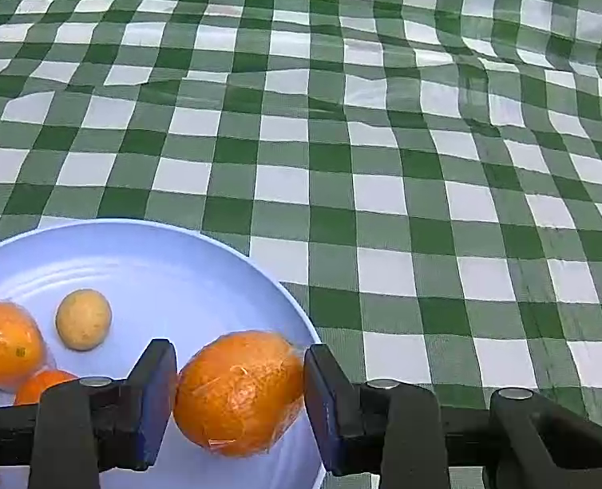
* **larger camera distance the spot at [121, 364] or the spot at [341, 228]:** the spot at [341, 228]
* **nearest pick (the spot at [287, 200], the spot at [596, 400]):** the spot at [596, 400]
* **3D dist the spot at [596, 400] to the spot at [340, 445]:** 25.6 cm
